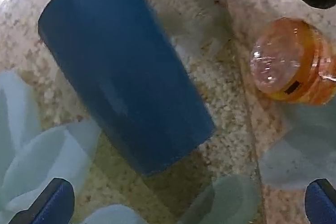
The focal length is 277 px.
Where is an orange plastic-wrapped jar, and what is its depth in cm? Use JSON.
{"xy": [294, 59], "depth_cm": 17.2}
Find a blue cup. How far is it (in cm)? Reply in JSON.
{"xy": [123, 68], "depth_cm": 13.5}
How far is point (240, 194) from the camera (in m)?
0.196
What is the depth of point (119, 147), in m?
0.147
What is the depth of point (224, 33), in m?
0.230
